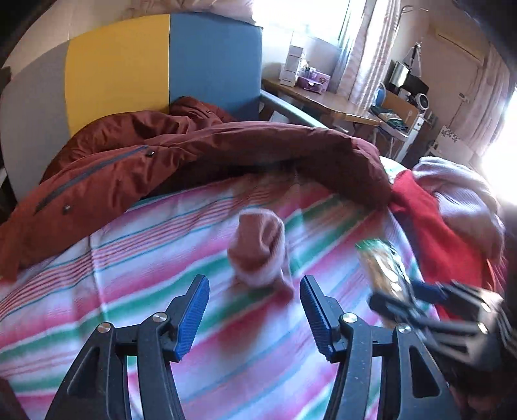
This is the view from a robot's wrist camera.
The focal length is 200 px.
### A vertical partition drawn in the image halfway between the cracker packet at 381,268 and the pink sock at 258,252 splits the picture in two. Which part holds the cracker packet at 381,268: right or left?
Right.

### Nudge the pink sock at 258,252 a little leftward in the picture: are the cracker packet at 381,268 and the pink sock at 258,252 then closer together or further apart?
Further apart.

